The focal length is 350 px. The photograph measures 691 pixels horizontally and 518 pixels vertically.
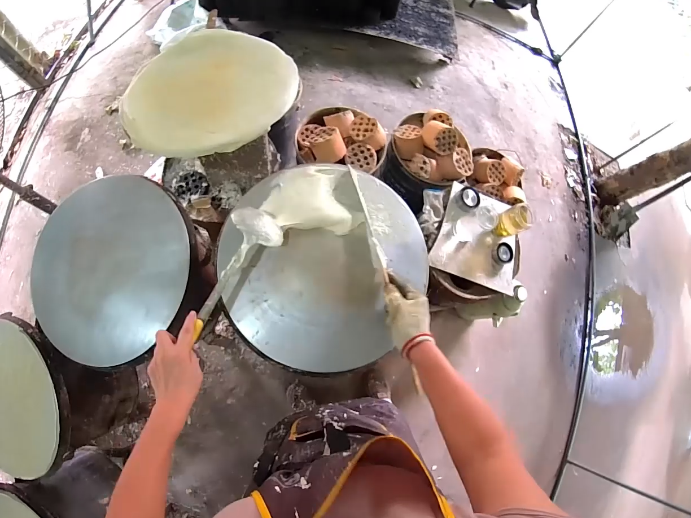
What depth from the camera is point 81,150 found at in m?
1.46

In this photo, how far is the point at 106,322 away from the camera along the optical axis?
0.53 m

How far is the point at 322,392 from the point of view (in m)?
1.35

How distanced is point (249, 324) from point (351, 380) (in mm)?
919

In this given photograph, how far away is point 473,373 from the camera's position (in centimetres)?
154.7

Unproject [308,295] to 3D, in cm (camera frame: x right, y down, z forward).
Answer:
(-6.5, 6.3, 60.4)

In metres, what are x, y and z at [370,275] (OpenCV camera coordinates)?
(0.045, 0.030, 0.634)

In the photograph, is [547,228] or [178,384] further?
[547,228]

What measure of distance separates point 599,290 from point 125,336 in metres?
2.43

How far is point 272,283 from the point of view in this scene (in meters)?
0.60

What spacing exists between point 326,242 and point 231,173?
18.43 inches

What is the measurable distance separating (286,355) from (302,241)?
0.21 meters

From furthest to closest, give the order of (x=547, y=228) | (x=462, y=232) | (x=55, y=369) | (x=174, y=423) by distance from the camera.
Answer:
1. (x=547, y=228)
2. (x=462, y=232)
3. (x=55, y=369)
4. (x=174, y=423)

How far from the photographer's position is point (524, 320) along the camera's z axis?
1577mm

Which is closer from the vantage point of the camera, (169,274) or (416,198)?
(169,274)

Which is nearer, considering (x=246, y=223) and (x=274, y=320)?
(x=246, y=223)

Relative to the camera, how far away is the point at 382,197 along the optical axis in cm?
67.8

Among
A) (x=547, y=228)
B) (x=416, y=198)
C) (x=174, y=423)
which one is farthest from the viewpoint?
(x=547, y=228)

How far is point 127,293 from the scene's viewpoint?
551mm

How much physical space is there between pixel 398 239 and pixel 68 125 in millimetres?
2062

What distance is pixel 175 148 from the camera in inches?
23.87

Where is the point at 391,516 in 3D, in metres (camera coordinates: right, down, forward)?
(0.044, 0.208, 0.226)

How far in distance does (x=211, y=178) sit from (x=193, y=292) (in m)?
0.39
